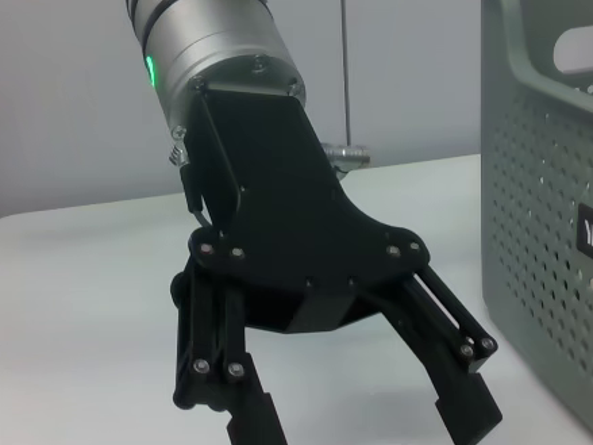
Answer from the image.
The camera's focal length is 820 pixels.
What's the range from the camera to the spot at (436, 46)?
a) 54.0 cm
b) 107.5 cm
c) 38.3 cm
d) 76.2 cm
d
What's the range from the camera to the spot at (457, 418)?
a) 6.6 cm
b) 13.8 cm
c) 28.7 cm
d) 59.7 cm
c
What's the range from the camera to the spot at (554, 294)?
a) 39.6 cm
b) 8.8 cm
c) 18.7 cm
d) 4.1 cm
a
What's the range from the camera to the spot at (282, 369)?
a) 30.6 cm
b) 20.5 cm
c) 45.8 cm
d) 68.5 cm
c
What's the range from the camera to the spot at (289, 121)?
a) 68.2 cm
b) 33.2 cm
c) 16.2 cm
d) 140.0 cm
b
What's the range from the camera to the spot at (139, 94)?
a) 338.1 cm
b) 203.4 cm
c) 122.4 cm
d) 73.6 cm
d
